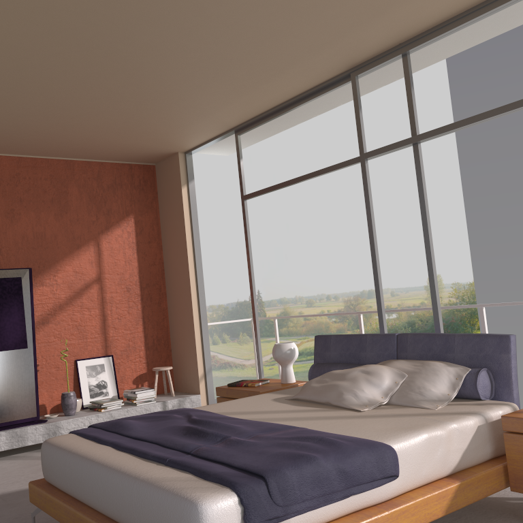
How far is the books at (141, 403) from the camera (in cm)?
682.0
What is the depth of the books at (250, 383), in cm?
528.6
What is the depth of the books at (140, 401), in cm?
680.5
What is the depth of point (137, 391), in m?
6.822
